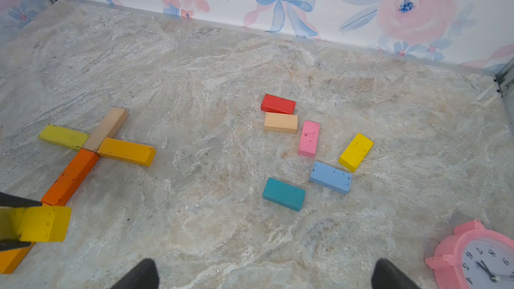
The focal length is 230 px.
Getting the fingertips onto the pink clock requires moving 27.4 cm right, 18.0 cm down and 11.9 cm forward.
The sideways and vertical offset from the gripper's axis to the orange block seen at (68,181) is 31.2 cm left and 12.5 cm down.
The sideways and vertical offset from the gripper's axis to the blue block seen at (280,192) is 1.7 cm right and 13.4 cm down.
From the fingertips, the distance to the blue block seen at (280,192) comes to 25.6 cm.
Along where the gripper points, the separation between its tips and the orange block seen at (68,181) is 22.9 cm.
